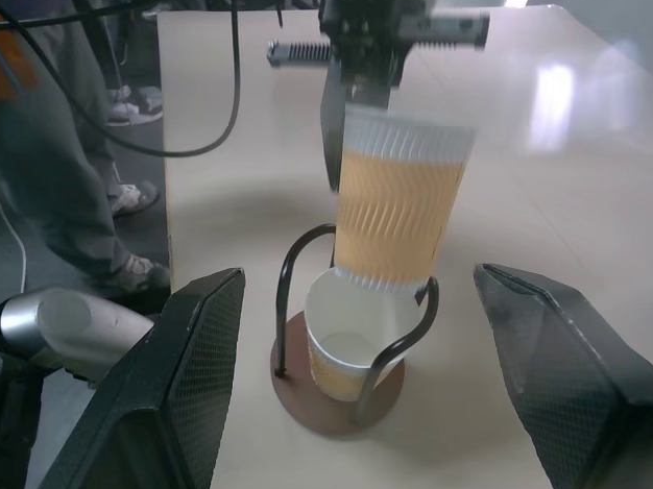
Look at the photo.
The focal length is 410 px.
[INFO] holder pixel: (297,380)
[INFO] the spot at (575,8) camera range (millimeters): 777
